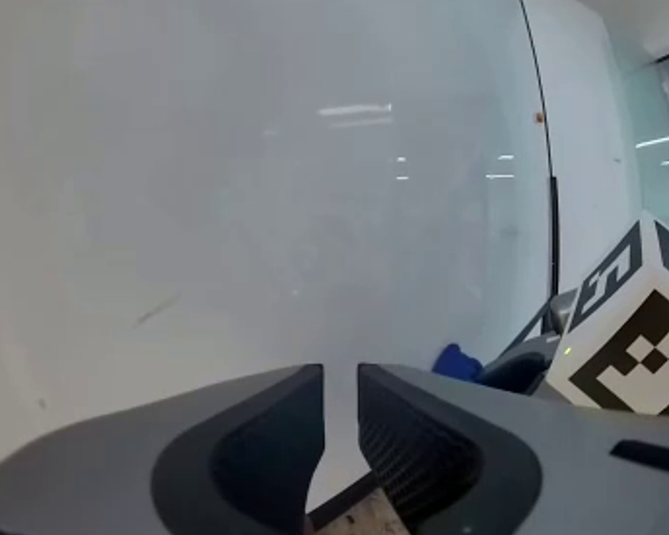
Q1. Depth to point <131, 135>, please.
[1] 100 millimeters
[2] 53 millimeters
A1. [1]

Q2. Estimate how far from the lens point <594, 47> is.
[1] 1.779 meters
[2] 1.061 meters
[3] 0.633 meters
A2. [2]

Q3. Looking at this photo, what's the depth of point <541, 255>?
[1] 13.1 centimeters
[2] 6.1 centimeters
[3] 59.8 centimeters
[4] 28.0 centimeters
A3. [3]

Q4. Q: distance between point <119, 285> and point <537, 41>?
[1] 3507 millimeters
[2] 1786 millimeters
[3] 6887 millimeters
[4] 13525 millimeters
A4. [2]

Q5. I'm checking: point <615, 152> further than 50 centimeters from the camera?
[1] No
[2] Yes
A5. [2]

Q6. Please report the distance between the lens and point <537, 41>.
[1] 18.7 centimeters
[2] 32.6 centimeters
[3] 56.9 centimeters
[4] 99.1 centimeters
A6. [4]

